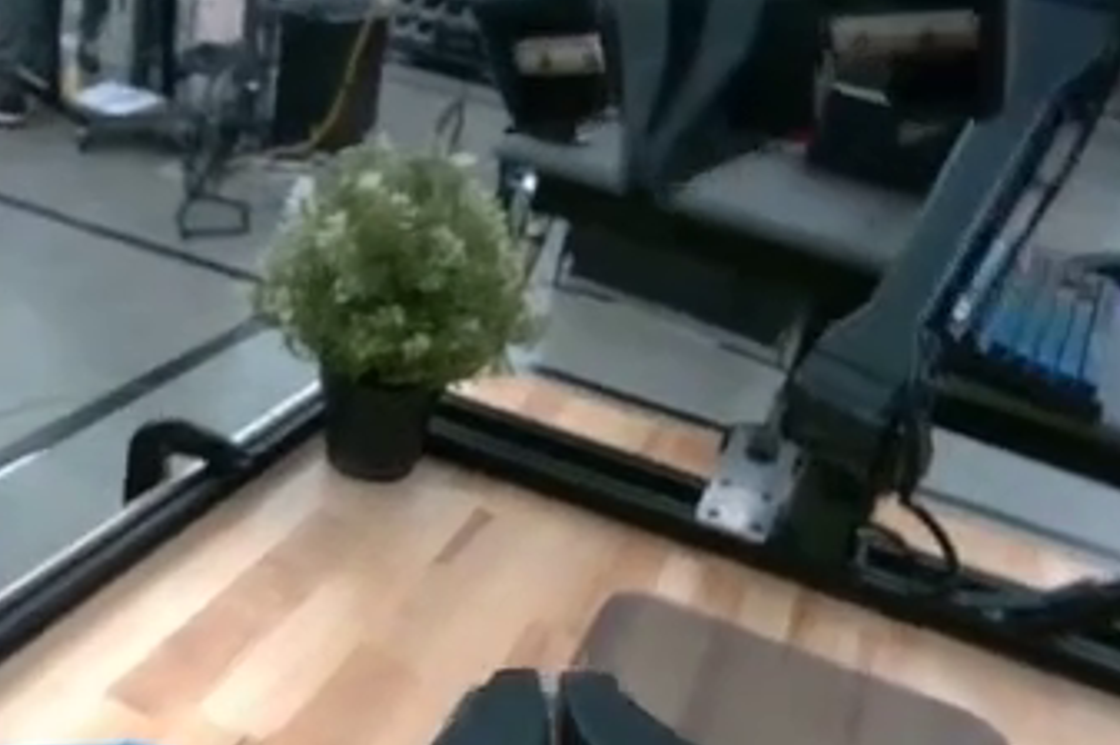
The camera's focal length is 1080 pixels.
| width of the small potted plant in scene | 153mm |
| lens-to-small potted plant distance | 642mm |
